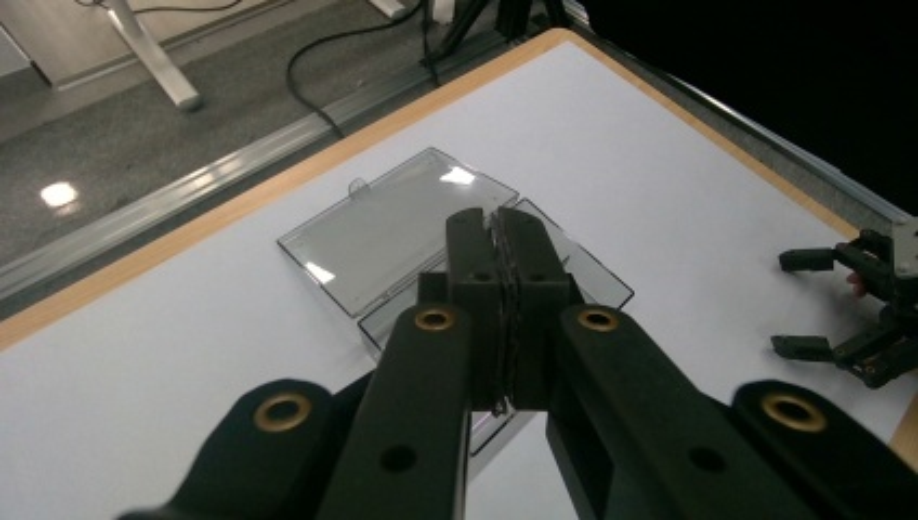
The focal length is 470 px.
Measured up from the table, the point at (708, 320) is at 0.000 m.
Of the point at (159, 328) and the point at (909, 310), the point at (159, 328) is lower.
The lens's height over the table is 0.364 m.
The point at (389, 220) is 0.018 m above the table.
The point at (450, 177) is 0.018 m above the table.
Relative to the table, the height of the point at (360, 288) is 0.035 m.
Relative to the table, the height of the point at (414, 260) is 0.034 m.
